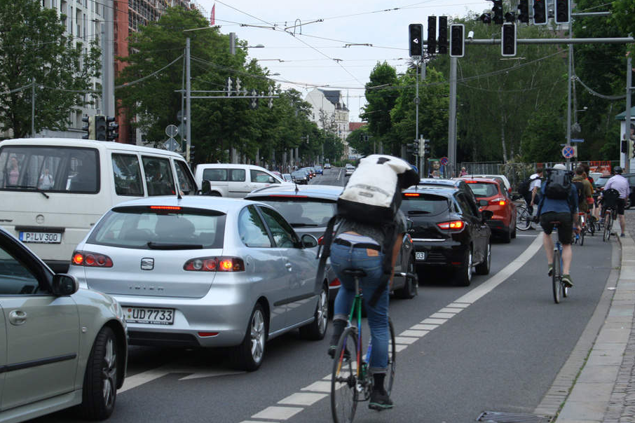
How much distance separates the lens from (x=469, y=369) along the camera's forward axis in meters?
8.05

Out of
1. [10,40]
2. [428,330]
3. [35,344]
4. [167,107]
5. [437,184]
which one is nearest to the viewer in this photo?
[35,344]

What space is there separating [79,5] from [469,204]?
200 ft

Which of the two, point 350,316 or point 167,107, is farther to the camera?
point 167,107

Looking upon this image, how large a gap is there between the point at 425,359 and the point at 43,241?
5.74 m

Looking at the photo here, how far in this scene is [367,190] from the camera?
578 cm

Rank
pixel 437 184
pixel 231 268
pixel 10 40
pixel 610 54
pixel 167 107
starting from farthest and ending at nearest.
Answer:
pixel 167 107
pixel 610 54
pixel 10 40
pixel 437 184
pixel 231 268

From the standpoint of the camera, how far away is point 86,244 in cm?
786

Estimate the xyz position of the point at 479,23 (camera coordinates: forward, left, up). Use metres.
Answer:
(78.30, -13.62, 15.86)

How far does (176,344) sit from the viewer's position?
740 cm

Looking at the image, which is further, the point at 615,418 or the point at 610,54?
the point at 610,54

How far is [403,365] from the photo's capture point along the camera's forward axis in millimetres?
8197

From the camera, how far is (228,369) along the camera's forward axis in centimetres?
790

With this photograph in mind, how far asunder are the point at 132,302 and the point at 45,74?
39822 mm

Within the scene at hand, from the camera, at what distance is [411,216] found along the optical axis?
14872mm

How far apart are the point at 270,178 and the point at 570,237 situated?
23819 mm

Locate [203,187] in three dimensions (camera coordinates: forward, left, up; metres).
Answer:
(15.06, 1.85, 0.39)

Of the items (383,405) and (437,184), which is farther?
(437,184)

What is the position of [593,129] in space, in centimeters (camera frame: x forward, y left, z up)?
(7014, -2086, 621)

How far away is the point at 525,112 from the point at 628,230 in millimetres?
49613

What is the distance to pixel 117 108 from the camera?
77.1 m

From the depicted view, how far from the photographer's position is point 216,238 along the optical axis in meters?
7.64

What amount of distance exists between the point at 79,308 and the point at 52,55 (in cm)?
4126
